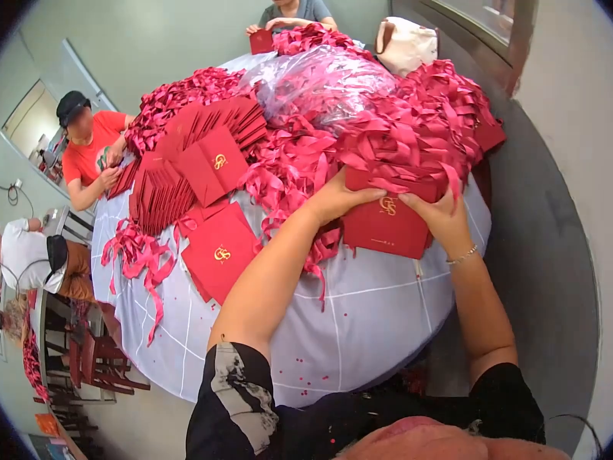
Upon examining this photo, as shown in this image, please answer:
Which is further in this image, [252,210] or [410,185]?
[252,210]

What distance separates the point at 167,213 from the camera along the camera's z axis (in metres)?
0.511

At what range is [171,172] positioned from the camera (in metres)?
0.517

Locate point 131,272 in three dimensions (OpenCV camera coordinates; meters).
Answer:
(-0.462, 0.110, 0.487)

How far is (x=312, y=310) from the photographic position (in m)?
0.381

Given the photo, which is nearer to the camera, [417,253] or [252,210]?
[417,253]

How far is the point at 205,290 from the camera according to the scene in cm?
43.1

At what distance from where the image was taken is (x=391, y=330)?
0.334 metres

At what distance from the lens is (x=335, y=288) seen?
0.385 meters

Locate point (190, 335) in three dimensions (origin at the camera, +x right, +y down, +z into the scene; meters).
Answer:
(-0.237, 0.212, 0.401)

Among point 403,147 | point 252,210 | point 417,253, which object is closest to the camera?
point 403,147

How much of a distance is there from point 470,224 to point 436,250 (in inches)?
3.96

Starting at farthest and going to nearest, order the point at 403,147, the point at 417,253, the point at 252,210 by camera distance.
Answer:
the point at 252,210, the point at 417,253, the point at 403,147

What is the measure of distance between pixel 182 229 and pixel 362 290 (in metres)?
0.416

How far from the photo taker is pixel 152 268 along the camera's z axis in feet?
1.553

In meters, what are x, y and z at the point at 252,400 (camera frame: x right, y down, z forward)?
(-0.057, 0.173, 0.190)

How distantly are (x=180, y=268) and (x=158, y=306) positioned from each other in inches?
4.33

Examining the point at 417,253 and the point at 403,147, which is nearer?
the point at 403,147

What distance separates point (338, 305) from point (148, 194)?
1.689 ft

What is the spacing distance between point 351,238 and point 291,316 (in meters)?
0.170

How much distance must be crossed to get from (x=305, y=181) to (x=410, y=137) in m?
0.229

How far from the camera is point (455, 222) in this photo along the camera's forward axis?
0.277m

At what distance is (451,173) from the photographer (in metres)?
0.264
